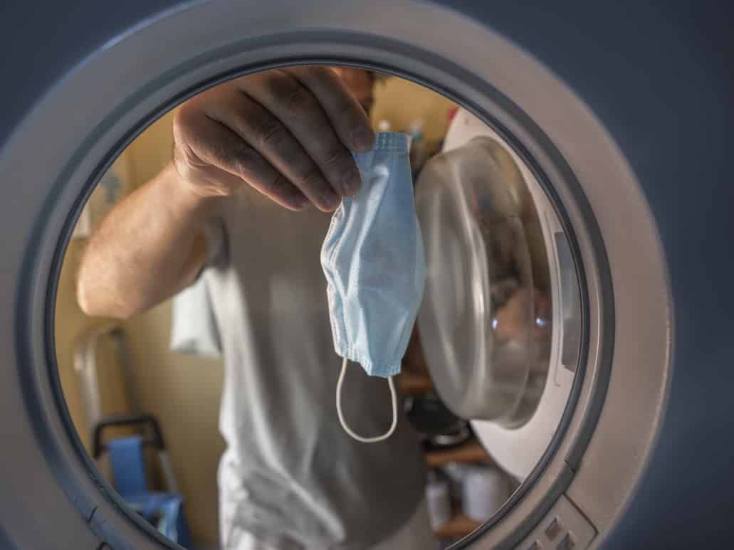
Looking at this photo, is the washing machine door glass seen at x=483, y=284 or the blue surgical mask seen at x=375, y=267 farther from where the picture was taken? The washing machine door glass.
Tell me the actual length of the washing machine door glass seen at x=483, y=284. Around 26.6 centimeters.
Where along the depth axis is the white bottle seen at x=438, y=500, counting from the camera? Around 155.0 centimeters.
